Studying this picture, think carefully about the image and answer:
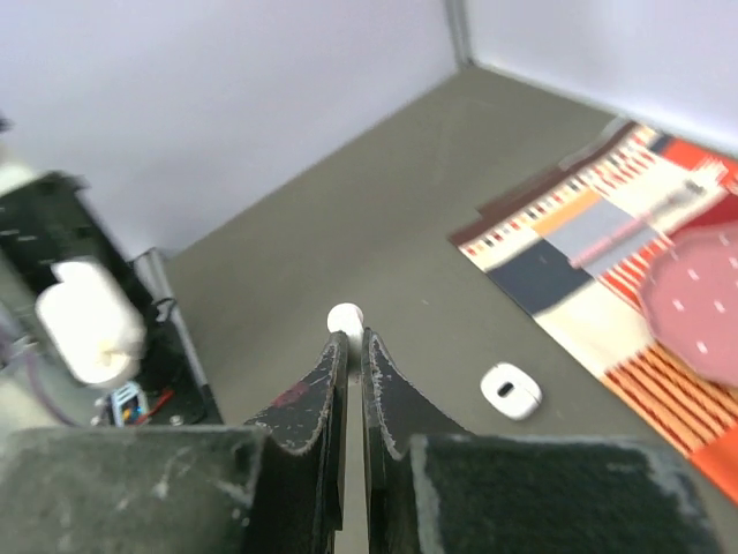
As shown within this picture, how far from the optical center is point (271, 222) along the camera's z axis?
30.32 inches

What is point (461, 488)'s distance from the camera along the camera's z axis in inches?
1.26

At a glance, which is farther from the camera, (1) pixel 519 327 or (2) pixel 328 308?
(2) pixel 328 308

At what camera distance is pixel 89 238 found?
274 mm

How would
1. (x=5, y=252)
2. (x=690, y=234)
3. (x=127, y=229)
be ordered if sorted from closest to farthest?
1. (x=5, y=252)
2. (x=690, y=234)
3. (x=127, y=229)

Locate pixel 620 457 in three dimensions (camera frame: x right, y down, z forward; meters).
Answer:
(0.019, 0.013, 0.034)

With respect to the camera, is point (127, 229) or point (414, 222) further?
point (127, 229)

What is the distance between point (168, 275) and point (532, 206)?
592 millimetres

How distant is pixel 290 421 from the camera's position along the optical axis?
7.9cm

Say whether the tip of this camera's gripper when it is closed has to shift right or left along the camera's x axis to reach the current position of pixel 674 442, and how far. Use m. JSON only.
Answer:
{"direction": "right", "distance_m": 0.263}

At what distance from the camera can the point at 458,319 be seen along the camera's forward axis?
536 millimetres

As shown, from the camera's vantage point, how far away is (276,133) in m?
0.83

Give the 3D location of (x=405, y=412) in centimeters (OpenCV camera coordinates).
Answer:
(0.7, 2.4, 8.4)

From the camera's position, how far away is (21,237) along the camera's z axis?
0.27 meters

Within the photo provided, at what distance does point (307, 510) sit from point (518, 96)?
85.3 centimetres

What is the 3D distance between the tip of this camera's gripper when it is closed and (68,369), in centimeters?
17.4

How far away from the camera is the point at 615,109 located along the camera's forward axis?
2.241 ft

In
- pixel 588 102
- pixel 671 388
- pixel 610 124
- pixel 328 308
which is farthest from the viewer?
pixel 588 102

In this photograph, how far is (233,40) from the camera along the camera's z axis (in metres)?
0.71

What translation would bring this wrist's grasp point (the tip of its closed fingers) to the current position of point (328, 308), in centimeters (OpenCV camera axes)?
(-5.1, 1.7, 46.1)

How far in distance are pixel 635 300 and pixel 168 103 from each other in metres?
0.72

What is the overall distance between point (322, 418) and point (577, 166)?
653 mm

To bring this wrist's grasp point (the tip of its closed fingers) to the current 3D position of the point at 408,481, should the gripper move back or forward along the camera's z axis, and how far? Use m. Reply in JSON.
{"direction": "back", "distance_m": 0.113}

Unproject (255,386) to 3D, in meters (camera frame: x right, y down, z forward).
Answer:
(-0.142, 0.132, 0.567)

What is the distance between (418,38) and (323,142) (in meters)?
0.27

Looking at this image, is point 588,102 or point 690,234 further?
point 588,102

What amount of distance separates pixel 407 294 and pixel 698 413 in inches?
12.64
